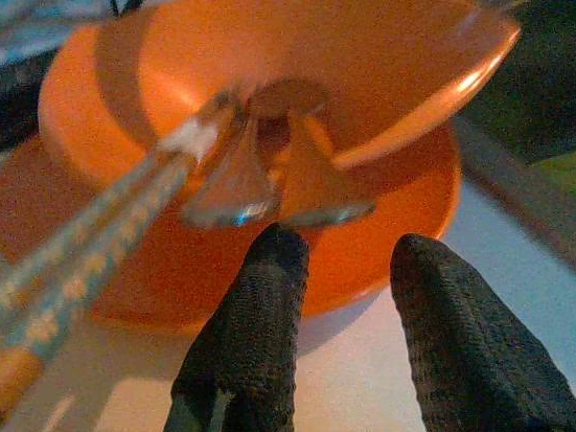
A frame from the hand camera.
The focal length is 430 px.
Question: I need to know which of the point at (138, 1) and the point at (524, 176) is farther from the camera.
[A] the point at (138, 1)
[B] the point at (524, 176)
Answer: [A] the point at (138, 1)

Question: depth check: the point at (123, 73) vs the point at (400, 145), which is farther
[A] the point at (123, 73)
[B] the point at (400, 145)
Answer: [A] the point at (123, 73)

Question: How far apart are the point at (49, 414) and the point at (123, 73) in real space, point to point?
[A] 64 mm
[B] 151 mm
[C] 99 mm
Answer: [B] 151 mm

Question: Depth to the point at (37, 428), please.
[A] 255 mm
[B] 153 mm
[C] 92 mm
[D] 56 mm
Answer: [B] 153 mm

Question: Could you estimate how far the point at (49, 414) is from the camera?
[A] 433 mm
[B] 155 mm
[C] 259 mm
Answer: [B] 155 mm

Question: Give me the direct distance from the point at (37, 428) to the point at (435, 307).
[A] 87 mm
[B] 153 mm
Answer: [B] 153 mm

